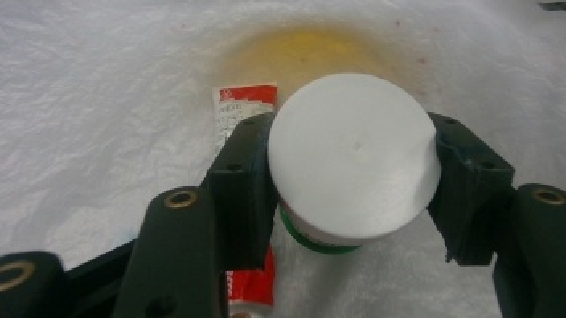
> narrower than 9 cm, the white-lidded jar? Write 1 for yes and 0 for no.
1
